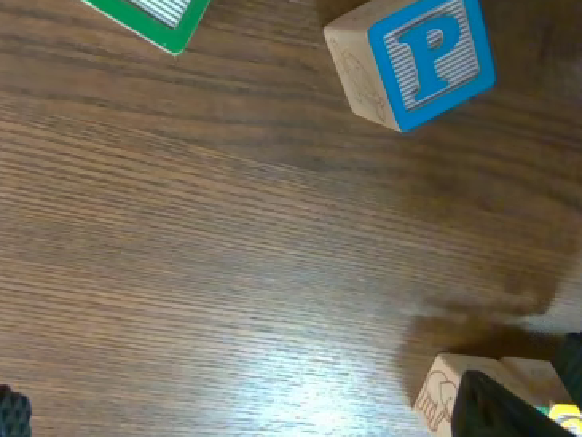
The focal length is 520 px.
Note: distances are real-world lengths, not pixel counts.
* **the spot at (276, 125) / the spot at (281, 174) distance:** 1.6 centimeters
* **estimated 3D distance, the spot at (386, 391) to the spot at (453, 332):** 3.7 centimeters
* **camera range to the spot at (281, 174):** 17.2 centimeters
* **lens-to-spot at (276, 125) distance:** 16.6 centimeters
* **distance between the spot at (488, 200) and the spot at (488, 96):** 3.8 centimeters
* **closest between the spot at (453, 332) and the spot at (488, 96):** the spot at (488, 96)
* **the spot at (386, 391) camera distance:** 22.0 centimeters
